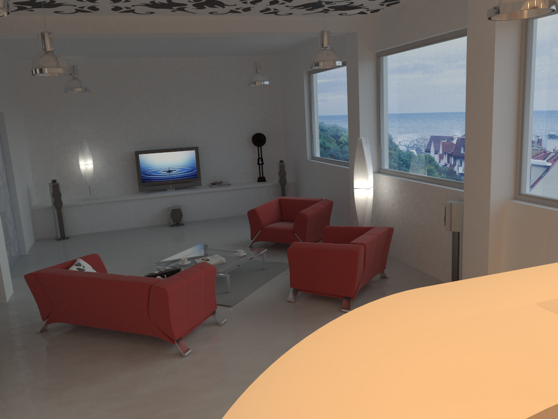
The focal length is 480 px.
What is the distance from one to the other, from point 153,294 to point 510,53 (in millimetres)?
4080

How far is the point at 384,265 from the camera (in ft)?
20.3

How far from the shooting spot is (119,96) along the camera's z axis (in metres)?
10.2

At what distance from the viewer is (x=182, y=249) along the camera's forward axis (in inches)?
327

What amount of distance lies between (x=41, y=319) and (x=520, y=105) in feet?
18.7

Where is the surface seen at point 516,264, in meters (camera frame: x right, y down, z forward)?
(2.40, 0.55, 4.90)

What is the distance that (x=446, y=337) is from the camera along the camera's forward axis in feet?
3.24

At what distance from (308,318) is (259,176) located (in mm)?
6382

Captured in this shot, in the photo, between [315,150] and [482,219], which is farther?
[315,150]

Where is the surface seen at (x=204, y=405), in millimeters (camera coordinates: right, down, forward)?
(-584, 1527, 3766)

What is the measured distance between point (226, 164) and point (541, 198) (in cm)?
759

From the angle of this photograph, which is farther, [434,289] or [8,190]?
[8,190]

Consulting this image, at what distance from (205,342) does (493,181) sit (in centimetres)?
330

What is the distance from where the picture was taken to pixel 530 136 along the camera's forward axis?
4.71 metres

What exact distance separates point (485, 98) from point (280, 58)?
7.00 meters

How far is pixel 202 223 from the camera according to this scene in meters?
10.2

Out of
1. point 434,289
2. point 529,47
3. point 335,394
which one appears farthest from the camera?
point 529,47

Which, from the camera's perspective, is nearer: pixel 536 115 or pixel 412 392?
pixel 412 392

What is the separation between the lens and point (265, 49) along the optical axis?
32.7 ft

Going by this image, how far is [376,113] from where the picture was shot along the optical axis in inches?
291

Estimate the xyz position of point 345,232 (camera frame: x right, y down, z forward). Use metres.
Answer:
(0.87, 0.29, 6.28)

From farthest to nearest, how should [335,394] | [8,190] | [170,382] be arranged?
[8,190]
[170,382]
[335,394]

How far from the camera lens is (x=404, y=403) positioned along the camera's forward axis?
0.85m
